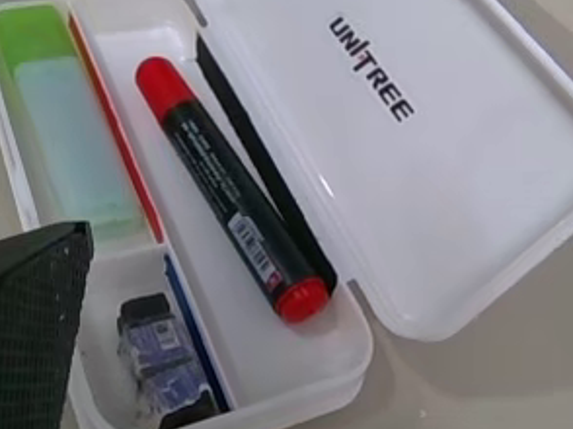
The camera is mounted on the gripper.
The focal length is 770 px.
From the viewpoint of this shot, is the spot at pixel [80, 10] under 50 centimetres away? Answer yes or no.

yes

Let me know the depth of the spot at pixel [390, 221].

About 24.3 centimetres from the camera.

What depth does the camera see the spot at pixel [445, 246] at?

About 22.7 centimetres from the camera.

